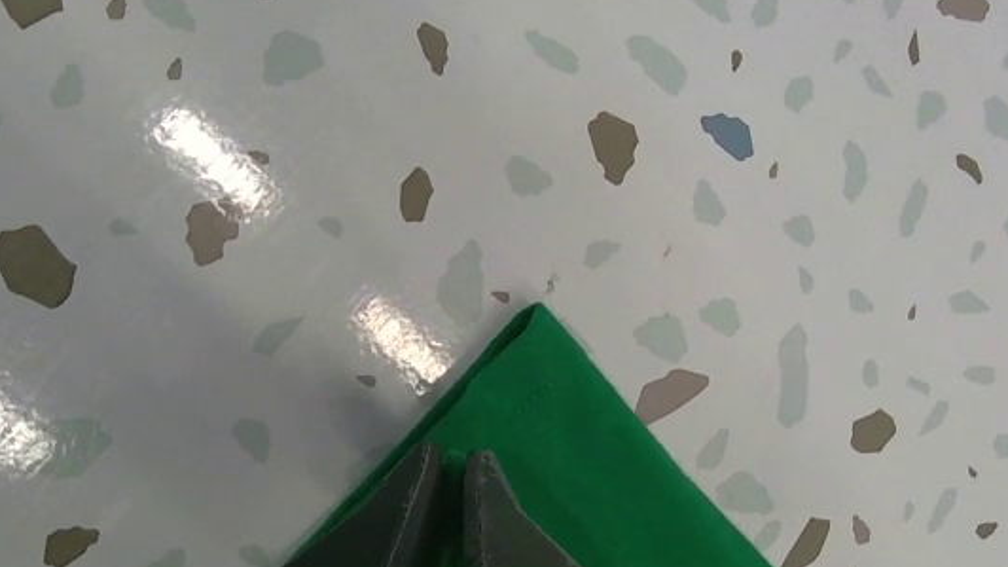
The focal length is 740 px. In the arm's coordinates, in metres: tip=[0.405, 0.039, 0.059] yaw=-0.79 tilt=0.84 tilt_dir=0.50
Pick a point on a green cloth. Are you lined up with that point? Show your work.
Green cloth: at (592, 478)
Going straight down, the gripper lands at: (405, 428)
Gap right in the picture ≈ 0.054 m
Gap up in the picture ≈ -0.017 m
Picture right, in the arm's axes = (cos(yaw), sin(yaw)) = (cos(-0.79), sin(-0.79)) = (0.704, -0.710)
Picture up, in the arm's axes = (-sin(yaw), cos(yaw)) = (0.710, 0.704)
Move = gap right × picture right + gap up × picture up = 0.054 × (0.704, -0.710) + (-0.017) × (0.710, 0.704) = (0.026, -0.050) m
New position = tip + move = (0.405, 0.039) + (0.026, -0.050) = (0.431, -0.011) m
Length of the move = √(0.026² + (-0.050)²) = 0.056 m
Lined up (within 0.02 m)? 0.056 ≥ 0.02, so no
